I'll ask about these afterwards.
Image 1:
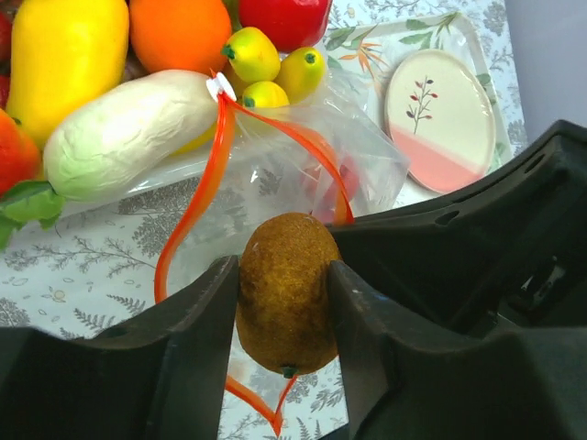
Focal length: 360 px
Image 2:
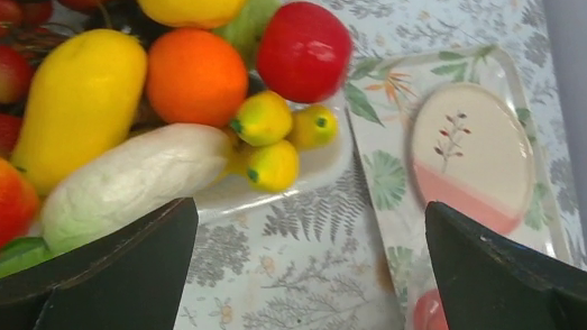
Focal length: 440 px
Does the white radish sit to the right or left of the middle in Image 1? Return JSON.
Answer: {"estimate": "left"}
